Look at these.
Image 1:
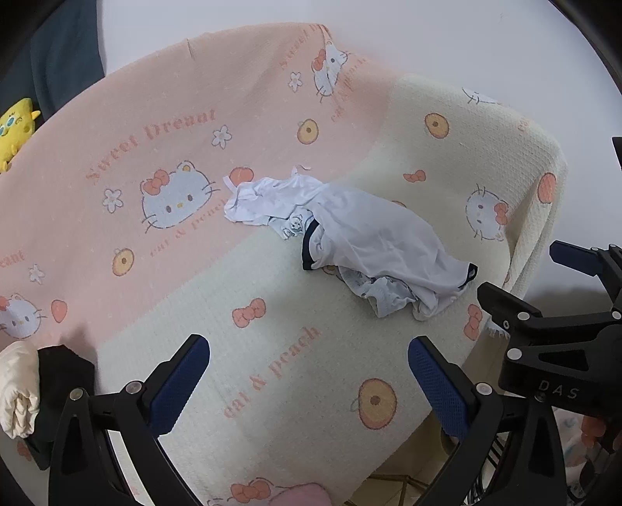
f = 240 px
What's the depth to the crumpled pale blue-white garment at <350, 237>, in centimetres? 35.5 cm.
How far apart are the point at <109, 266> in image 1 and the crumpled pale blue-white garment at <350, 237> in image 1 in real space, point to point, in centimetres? 55.9 cm.
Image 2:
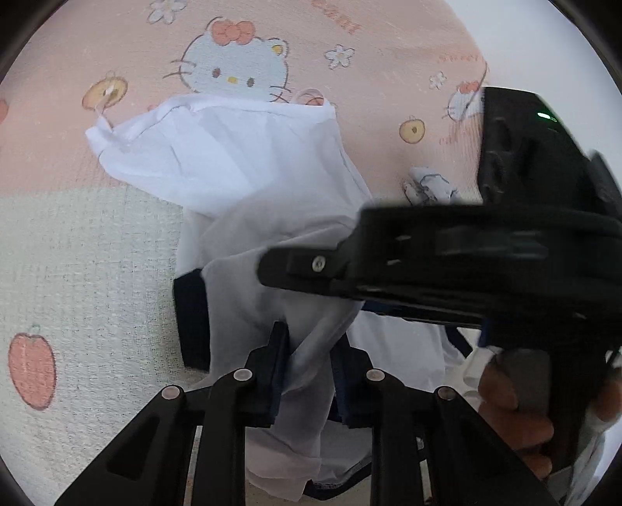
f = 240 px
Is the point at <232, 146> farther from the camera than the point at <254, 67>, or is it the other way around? The point at <254, 67>.
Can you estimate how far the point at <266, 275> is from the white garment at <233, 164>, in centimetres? 16.2 cm.
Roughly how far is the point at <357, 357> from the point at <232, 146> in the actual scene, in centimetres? 23.9 cm.
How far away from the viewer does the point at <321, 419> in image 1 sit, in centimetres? 25.9 cm.
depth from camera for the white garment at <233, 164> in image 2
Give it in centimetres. 22.3 cm.
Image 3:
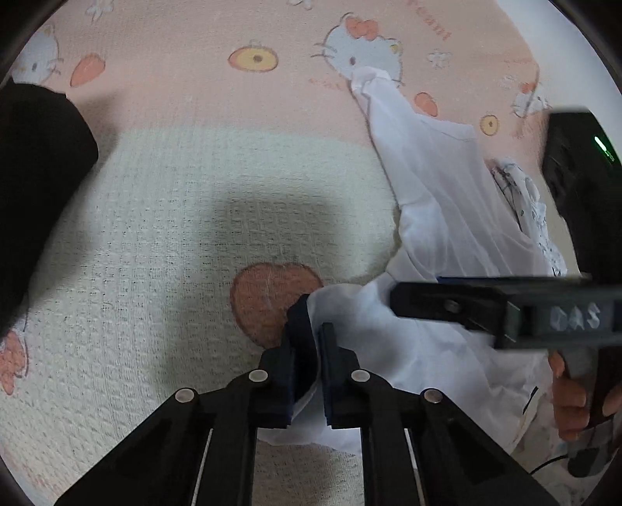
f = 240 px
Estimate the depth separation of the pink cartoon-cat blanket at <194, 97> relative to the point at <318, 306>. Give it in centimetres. 5.6 cm.
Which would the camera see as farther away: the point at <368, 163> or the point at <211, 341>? The point at <368, 163>.
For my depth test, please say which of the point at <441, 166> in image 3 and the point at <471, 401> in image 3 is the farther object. The point at <441, 166> in image 3.
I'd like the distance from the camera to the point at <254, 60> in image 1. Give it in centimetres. 42.2 cm.
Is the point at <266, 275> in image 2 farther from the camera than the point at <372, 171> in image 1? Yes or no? No.
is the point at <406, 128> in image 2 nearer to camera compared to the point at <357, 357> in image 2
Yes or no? No.
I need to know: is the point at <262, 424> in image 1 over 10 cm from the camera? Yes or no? Yes.
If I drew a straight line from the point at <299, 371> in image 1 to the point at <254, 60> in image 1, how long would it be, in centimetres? 66.5 cm.
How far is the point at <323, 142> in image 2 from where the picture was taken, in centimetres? 30.9 cm.
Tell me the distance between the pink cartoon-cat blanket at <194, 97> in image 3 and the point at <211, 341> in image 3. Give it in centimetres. 22.7 cm.
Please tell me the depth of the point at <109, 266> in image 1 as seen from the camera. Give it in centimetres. 44.1 cm.
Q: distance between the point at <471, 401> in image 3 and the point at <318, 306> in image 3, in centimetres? 15.4 cm.
